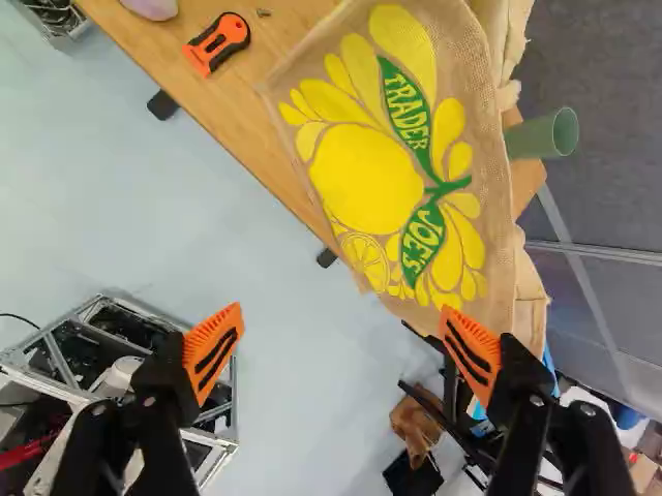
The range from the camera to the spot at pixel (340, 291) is 127.3 centimetres.
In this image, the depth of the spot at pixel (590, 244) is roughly 83.7 centimetres.
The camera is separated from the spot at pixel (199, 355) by 12.8 centimetres.
